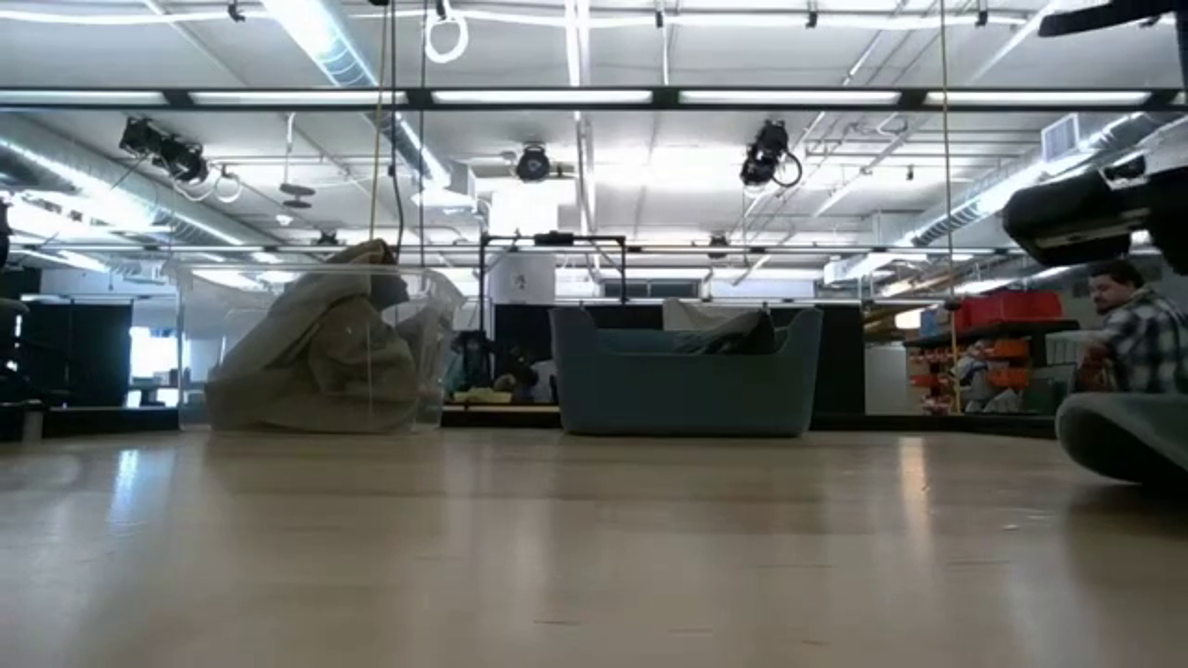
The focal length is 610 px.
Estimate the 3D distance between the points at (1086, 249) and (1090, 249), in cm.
0.1
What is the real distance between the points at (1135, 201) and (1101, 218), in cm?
1.2
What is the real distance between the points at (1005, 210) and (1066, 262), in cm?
5.3
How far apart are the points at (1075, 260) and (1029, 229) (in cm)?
5.6
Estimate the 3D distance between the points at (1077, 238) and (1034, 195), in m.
0.03
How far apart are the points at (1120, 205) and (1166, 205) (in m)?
0.03
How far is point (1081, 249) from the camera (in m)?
0.28
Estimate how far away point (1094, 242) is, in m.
0.28
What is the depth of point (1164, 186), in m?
0.23
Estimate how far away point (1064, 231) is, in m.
0.27
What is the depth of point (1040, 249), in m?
0.27
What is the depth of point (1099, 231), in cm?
25.6
